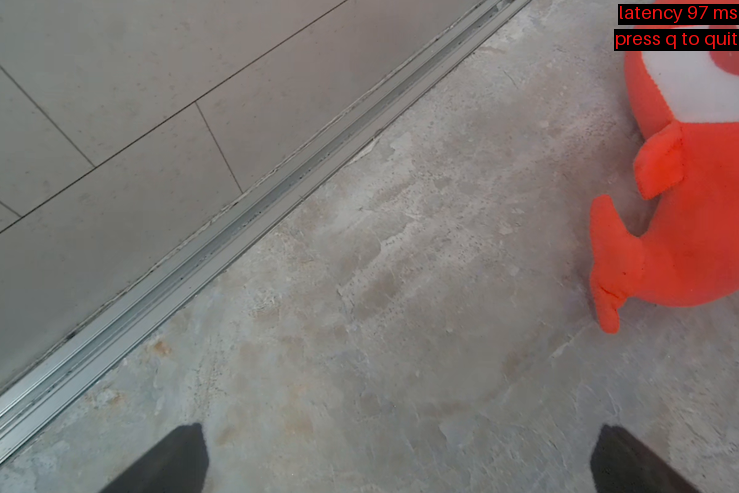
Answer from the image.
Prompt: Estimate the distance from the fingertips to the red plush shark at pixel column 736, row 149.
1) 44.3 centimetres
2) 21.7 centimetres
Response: 2) 21.7 centimetres

